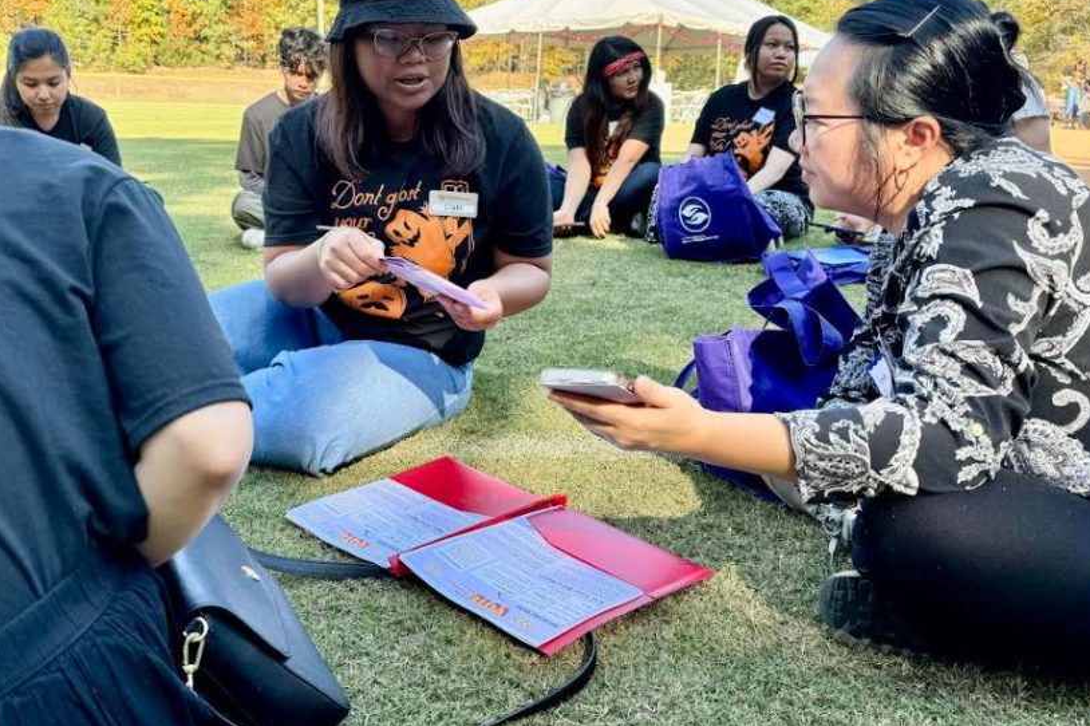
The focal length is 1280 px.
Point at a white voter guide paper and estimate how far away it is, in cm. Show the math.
Location: (517, 580)
Endpoints: (399, 555), (643, 594)
Size in pixels = √((643 − 399)² + (594 − 555)²) = 247 px
Physical size ≈ 30.2 cm
Depth = focal length × physical size / size in pixels = 1280 × 30.2 / 247 = 156.5 cm
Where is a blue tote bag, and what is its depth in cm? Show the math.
Location: (774, 351)
Endpoints: (706, 466), (821, 265)
Size in pixels = √((821 − 706)² + (466 − 265)²) = 232 px
Physical size ≈ 34.5 cm
Depth = focal length × physical size / size in pixels = 1280 × 34.5 / 232 = 190.3 cm
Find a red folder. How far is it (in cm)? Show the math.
Location: (555, 533)
Endpoints: (393, 476), (702, 580)
Size in pixels = √((702 − 393)² + (580 − 476)²) = 326 px
Physical size ≈ 43.1 cm
Depth = focal length × physical size / size in pixels = 1280 × 43.1 / 326 = 169.2 cm
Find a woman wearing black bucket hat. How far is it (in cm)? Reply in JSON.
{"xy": [384, 204], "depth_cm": 200.6}
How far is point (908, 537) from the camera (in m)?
1.314
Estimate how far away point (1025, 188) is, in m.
1.263
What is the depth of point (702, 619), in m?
1.540
